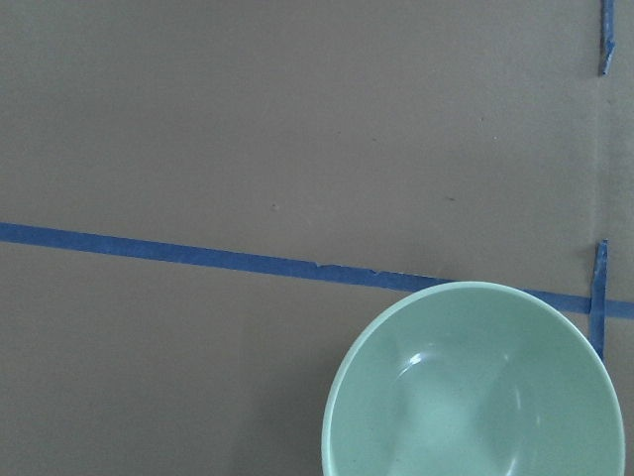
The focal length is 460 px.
Q1. Determine the distance from the spot at pixel (309, 182) to the spot at pixel (271, 188). [cm] No need to be exact.
A1. 2 cm.

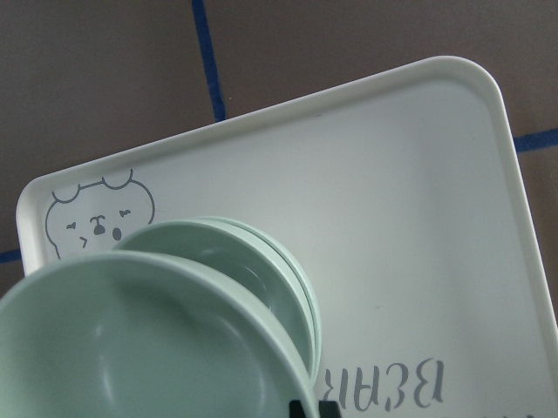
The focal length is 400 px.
Q2. Determine the distance from the spot at pixel (163, 298) to the spot at pixel (49, 159). [cm] No need to be exact.
A2. 23 cm.

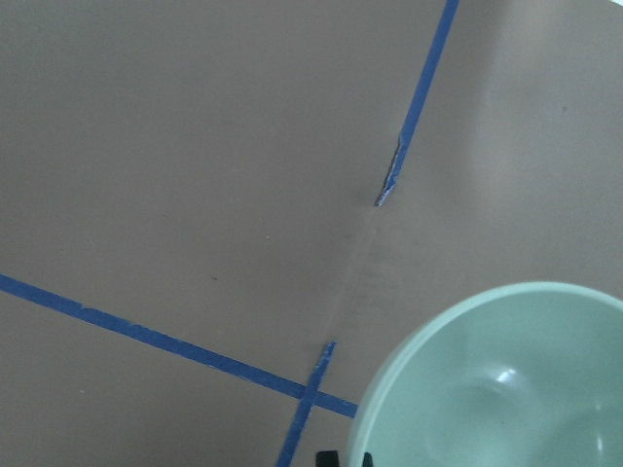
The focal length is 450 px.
Q3. Determine the distance from the spot at pixel (271, 180) to the spot at pixel (215, 417). [cm] No need to be exact.
A3. 17 cm.

